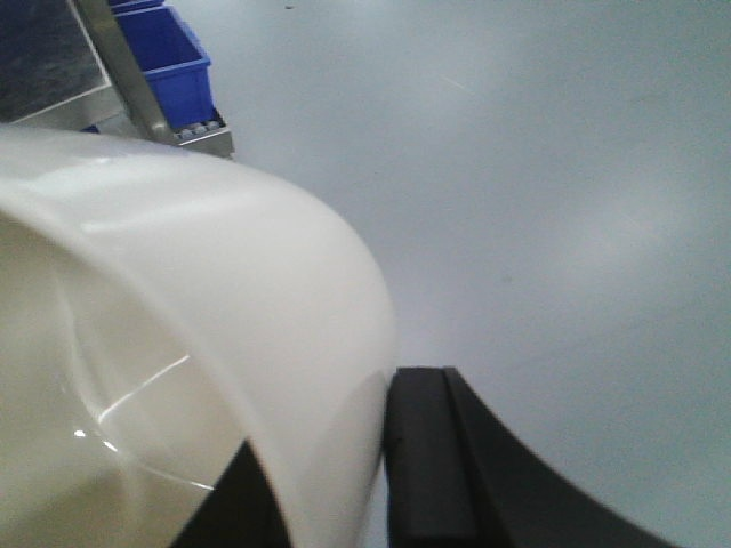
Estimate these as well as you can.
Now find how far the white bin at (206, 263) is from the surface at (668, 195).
It's about 64 inches.

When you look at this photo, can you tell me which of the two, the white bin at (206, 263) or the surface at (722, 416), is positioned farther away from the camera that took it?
The surface at (722, 416) is further away.

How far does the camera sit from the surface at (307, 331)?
It's roughly 4 inches from the lens.

